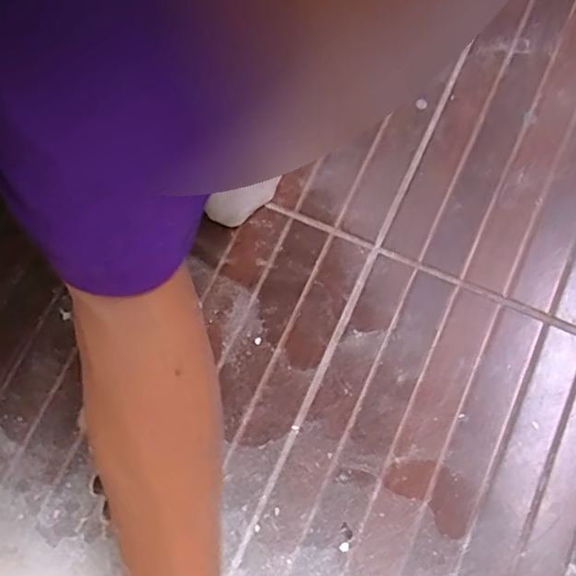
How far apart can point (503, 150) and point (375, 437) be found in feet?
0.943

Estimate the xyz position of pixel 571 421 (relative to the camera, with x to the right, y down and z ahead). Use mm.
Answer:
(237, 111, 434)

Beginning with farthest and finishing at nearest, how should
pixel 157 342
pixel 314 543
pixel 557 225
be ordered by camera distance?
pixel 557 225 > pixel 314 543 > pixel 157 342

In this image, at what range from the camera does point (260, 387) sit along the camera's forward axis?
46.8 centimetres

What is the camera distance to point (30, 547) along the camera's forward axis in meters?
0.450

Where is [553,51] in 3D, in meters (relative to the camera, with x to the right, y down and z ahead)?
(0.257, -0.227, 0.518)

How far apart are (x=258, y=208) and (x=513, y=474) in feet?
1.043

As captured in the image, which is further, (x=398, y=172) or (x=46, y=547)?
(x=398, y=172)

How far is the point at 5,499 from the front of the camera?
46.2 centimetres

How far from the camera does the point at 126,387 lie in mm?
277

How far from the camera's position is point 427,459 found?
1.434 feet

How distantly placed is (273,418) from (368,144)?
10.32 inches

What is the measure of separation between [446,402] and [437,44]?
0.350 meters

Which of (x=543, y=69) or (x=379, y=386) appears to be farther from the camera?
(x=543, y=69)

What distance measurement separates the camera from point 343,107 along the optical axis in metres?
0.525

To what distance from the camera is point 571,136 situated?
50.0 cm

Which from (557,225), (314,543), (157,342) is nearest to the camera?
(157,342)

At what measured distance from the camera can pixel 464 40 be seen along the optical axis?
53.8 cm

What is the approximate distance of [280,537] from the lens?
432mm

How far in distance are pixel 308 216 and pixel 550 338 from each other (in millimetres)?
240

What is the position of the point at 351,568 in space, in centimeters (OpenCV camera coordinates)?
(5.1, 22.0, 42.0)
